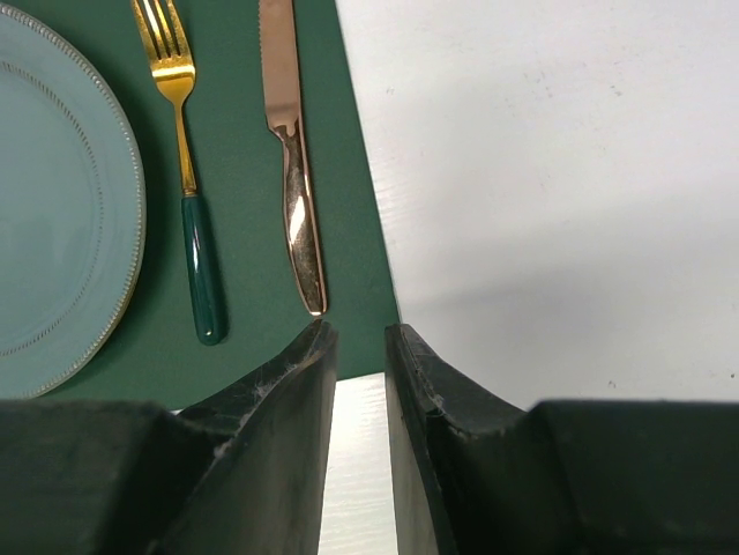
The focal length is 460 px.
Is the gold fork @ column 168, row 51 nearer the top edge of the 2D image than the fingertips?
Yes
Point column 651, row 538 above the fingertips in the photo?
No
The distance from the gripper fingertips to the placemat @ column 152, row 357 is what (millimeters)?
164 mm
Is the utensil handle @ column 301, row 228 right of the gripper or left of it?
Left
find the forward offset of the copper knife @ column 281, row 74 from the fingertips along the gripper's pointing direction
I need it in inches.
5.9 in
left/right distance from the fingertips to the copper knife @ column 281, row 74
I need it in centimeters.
Left: 4.3 cm
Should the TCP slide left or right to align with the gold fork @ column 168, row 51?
Left
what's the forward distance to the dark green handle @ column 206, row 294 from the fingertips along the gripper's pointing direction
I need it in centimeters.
6.7 cm
